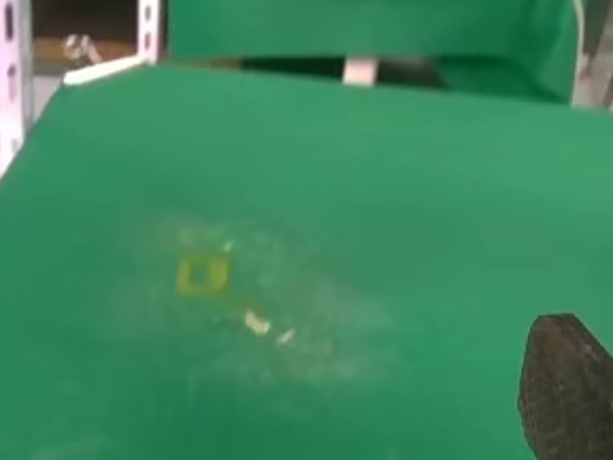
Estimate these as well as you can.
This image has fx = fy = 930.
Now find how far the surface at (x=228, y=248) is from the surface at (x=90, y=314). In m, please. ~0.128 m
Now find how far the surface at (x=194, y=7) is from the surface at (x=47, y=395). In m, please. ~1.395 m
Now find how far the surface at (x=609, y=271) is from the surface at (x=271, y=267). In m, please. ~0.255 m
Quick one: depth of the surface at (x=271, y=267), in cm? ~68.6 cm
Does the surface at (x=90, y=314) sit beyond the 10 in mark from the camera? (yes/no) yes
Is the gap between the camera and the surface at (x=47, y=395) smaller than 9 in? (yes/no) no
